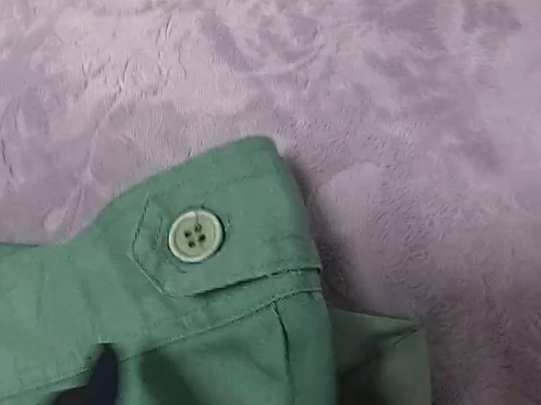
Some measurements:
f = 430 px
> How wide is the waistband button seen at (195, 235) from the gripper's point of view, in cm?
1.7 centimeters
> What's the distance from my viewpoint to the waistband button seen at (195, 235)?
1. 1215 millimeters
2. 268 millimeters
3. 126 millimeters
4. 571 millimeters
3. 126 millimeters
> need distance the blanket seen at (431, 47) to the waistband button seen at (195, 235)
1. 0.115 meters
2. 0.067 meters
1. 0.115 meters
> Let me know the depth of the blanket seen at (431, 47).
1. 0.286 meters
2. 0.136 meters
2. 0.136 meters
